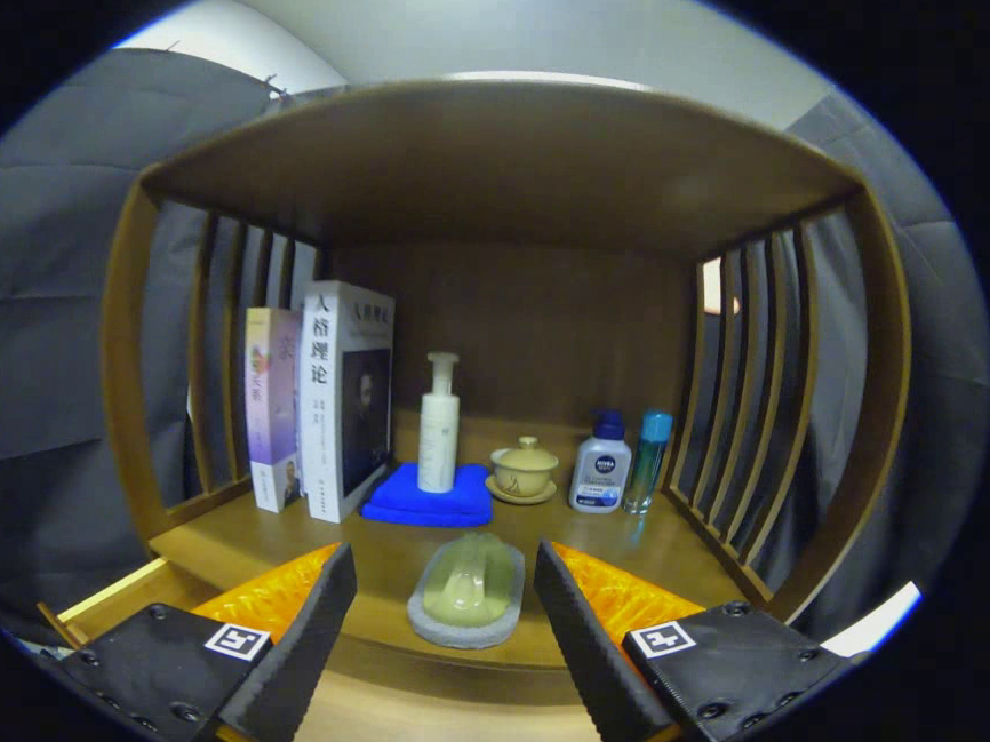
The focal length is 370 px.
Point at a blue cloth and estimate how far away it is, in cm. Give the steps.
Pixel: (399, 504)
Edges: (373, 494), (491, 496)
Apparent span = √((491 - 373)² + (496 - 494)²) = 118 px
Actual span ≈ 12.6 cm
Depth = focal length × actual span / apparent span = 370 × 12.6 / 118 = 39.5 cm
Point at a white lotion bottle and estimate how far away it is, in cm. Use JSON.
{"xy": [439, 401], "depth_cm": 40.4}
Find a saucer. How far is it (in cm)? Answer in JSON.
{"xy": [511, 499], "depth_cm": 40.9}
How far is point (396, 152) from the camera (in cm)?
21.5
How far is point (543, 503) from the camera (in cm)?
42.5
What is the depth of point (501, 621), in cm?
19.8
